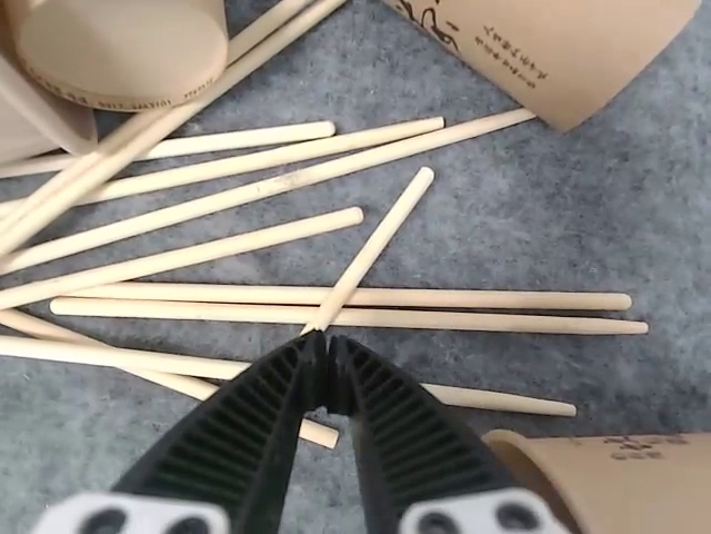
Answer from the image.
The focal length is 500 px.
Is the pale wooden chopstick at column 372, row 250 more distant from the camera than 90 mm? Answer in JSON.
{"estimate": true}
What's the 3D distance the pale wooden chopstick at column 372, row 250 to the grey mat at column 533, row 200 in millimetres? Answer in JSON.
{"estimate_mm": 60}
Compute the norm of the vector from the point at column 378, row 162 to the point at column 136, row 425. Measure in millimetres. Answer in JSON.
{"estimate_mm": 115}
